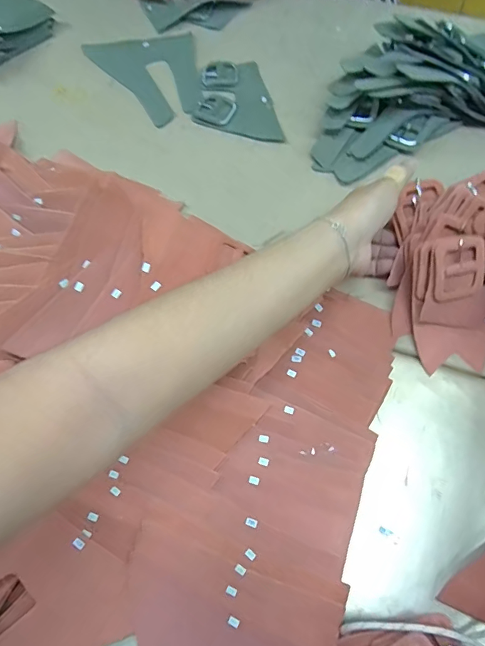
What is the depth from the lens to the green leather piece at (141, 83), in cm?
59.9
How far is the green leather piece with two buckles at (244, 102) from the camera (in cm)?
55.9
